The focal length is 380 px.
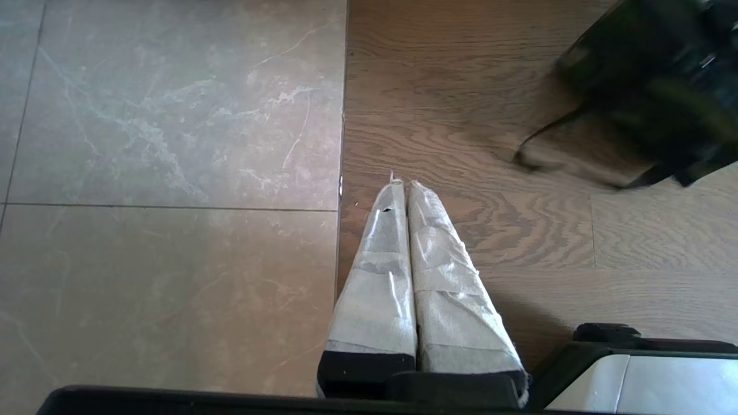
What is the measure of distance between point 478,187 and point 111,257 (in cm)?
66.2

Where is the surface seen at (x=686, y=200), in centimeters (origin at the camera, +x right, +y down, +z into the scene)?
(56.1, -1.8, 64.0)

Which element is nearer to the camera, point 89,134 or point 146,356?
point 146,356

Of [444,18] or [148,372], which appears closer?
[148,372]

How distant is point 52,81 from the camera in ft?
2.403

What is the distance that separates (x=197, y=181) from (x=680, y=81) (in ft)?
2.561

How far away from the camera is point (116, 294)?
65.3 centimetres

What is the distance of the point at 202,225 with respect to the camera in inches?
26.10

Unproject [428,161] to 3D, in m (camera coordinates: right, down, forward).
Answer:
(0.115, -0.089, 0.673)

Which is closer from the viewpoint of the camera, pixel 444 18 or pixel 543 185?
pixel 543 185

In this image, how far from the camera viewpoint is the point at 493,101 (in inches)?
27.15

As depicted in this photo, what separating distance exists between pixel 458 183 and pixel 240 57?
18.95 inches

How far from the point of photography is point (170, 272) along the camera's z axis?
65.1cm

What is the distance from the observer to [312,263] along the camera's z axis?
64.3 centimetres

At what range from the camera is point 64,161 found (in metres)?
0.703

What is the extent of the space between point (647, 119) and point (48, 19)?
112.6 centimetres

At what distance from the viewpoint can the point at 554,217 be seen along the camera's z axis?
2.118 ft
